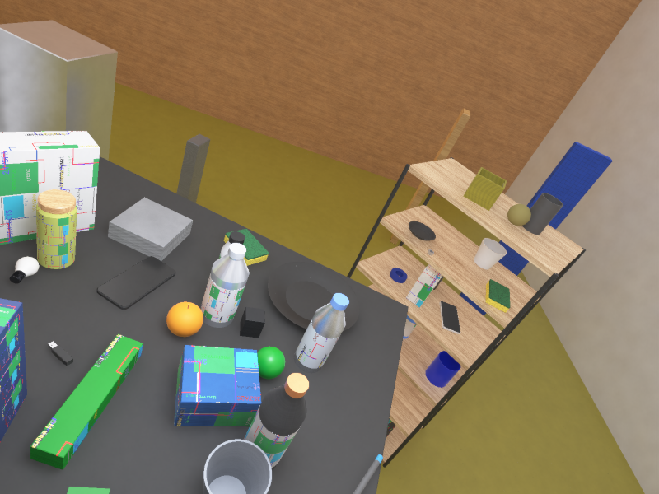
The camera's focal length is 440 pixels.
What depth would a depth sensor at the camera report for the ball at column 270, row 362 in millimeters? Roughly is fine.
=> 757 millimeters
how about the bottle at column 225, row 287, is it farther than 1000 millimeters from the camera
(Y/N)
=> N
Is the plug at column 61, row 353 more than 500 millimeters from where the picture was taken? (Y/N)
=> Y
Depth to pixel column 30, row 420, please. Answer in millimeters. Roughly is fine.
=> 600 millimeters
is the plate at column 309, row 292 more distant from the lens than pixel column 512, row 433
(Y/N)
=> N
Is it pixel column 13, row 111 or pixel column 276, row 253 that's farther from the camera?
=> Pixel column 13, row 111
